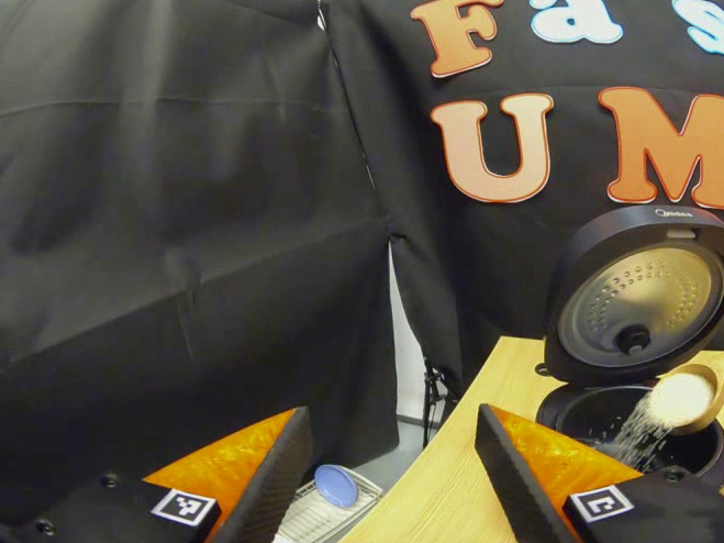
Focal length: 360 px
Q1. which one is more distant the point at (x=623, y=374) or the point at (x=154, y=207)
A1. the point at (x=154, y=207)

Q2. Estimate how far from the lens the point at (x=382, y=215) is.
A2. ~1082 mm

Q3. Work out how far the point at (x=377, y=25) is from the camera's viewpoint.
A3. ~872 mm

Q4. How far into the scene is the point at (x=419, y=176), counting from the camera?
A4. ~1006 mm

